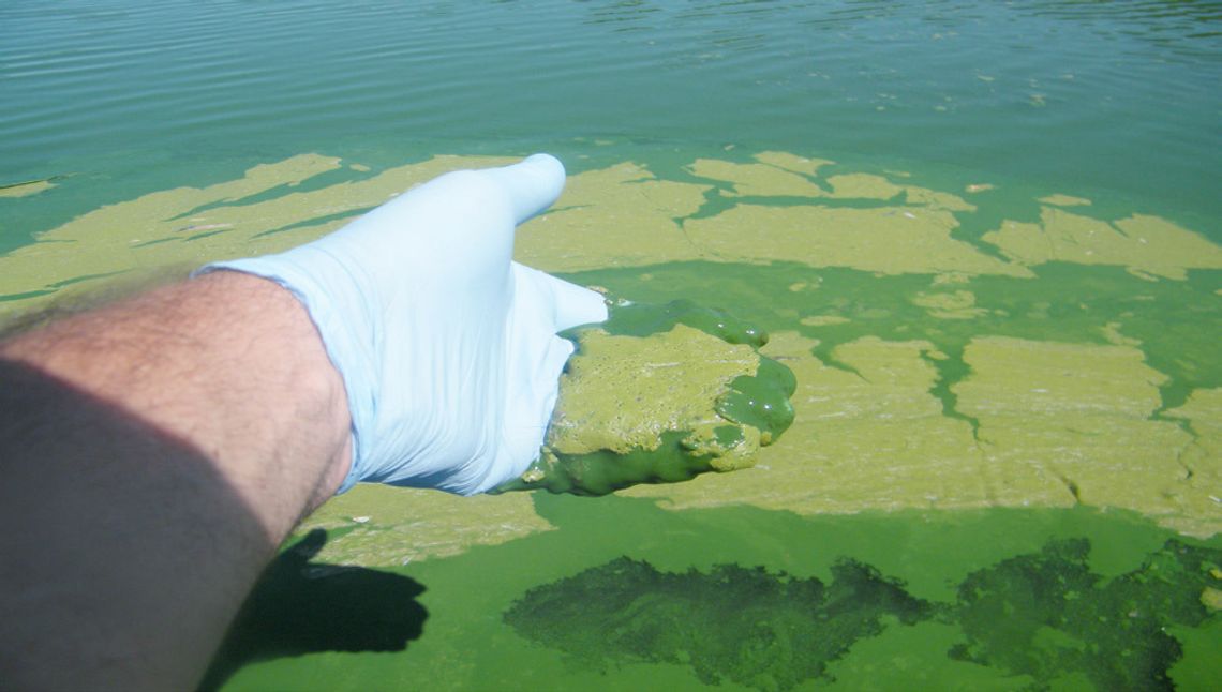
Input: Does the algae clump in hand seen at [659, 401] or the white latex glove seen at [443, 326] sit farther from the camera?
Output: The algae clump in hand.
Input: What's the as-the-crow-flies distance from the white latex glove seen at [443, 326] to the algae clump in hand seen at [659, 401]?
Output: 0.134 meters.
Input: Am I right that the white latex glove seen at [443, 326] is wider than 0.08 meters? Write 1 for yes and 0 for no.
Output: 1
